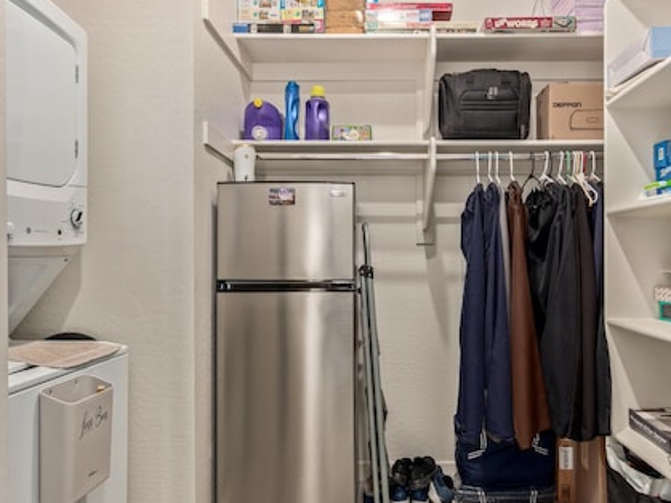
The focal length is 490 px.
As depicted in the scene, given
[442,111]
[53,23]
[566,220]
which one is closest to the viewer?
[53,23]

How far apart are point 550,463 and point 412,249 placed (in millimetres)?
1236

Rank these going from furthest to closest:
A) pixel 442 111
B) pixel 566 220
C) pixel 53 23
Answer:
pixel 442 111 → pixel 566 220 → pixel 53 23

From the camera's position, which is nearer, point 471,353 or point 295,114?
point 471,353

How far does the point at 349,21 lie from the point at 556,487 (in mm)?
2393

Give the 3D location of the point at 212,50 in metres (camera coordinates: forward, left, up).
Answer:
(2.06, 0.49, 0.81)

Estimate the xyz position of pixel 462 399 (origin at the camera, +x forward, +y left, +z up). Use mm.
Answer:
(1991, -530, -616)

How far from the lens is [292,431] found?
196 centimetres

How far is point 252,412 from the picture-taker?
197cm

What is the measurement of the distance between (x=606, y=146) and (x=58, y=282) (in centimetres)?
216

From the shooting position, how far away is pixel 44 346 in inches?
63.3

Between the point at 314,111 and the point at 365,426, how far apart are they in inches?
60.0

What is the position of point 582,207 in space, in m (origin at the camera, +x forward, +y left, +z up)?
(1.91, -1.00, 0.18)

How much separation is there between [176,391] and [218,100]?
46.8 inches

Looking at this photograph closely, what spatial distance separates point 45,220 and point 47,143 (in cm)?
23

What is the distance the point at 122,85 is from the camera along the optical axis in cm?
190

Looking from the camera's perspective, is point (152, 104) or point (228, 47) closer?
point (152, 104)

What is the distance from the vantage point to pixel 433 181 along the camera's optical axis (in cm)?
227

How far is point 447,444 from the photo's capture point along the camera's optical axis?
8.24ft

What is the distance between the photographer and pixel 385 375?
8.40 ft

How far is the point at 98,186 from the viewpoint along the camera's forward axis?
1.91 m

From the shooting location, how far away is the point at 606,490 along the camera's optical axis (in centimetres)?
190

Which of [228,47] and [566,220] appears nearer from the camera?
[566,220]
